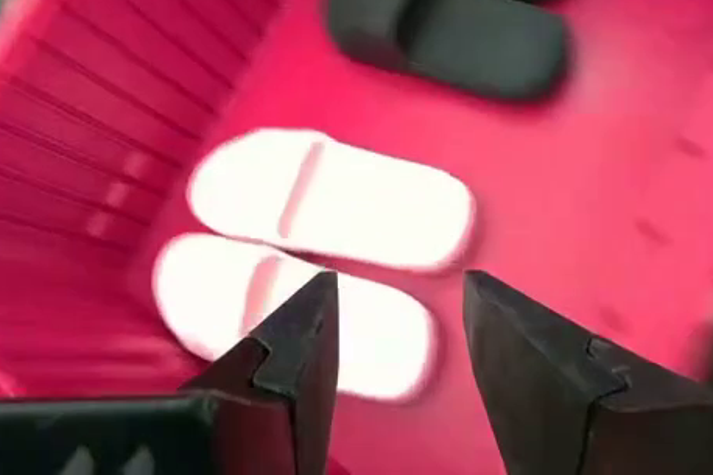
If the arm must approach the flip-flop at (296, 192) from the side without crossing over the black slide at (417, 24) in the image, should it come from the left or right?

left

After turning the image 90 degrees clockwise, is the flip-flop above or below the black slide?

above

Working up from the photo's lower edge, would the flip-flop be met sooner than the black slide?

yes

